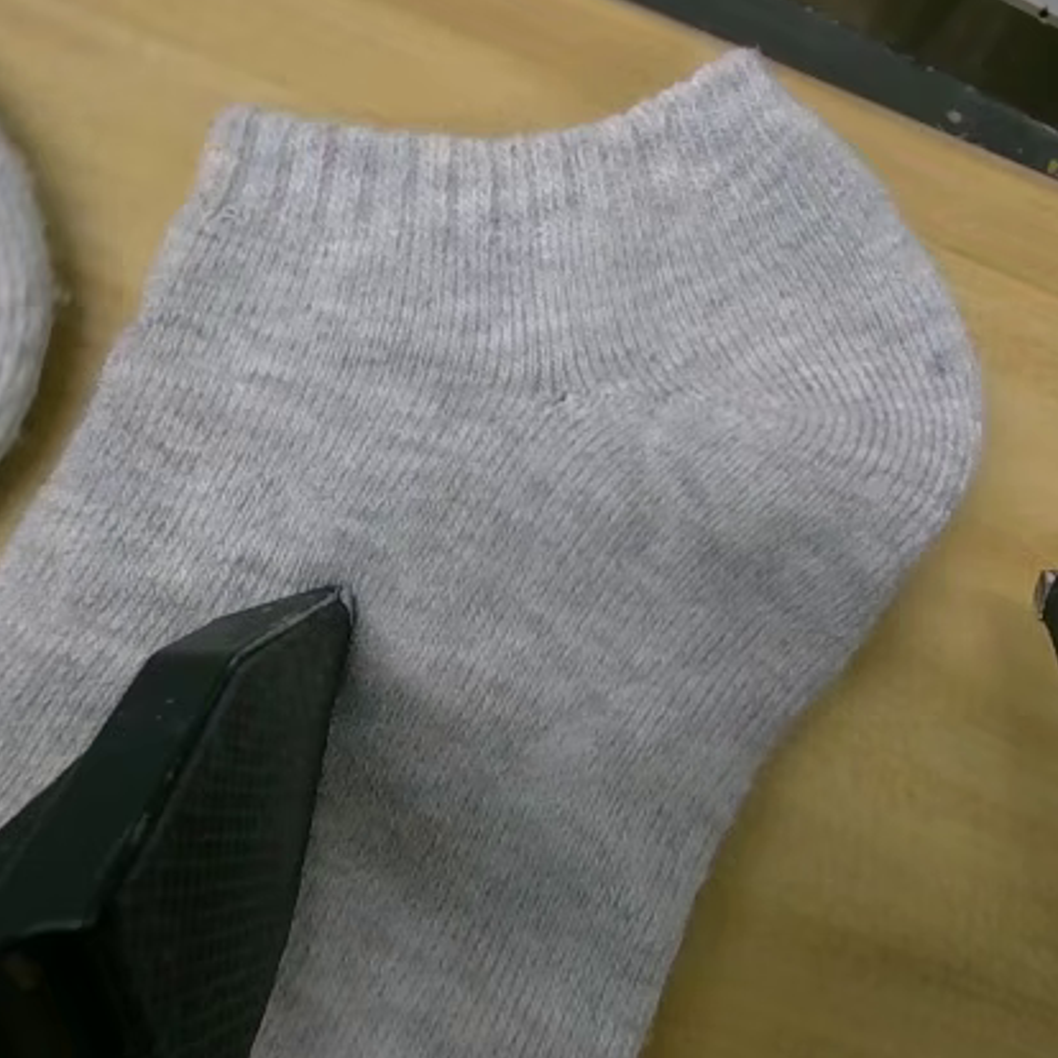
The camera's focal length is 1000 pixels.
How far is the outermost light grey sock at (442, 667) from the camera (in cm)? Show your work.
Actual size ≈ 8.2 cm
Edge pixels: (64, 460), (730, 825)
Apparent size = √((730 - 64)² + (825 - 460)²) = 759 px
Depth = focal length × actual size / apparent size = 1000 × 8.2 / 759 = 10.8 cm
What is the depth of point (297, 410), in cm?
11.3
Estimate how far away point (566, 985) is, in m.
0.093
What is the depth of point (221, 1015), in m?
0.069
